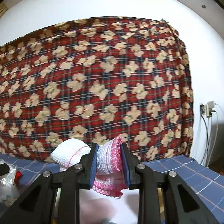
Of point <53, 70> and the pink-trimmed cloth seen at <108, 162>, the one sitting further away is point <53, 70>.
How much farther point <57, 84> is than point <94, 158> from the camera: 29.3 centimeters.
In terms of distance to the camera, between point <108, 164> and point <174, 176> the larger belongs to point <108, 164>.
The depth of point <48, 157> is 38.7 centimeters.
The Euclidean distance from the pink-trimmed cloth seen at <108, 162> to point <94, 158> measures 1.4 centimeters.
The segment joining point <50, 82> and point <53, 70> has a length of 5.7 centimeters.
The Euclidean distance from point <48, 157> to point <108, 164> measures 44.2 centimeters.
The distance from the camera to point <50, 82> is 37.6 centimeters.
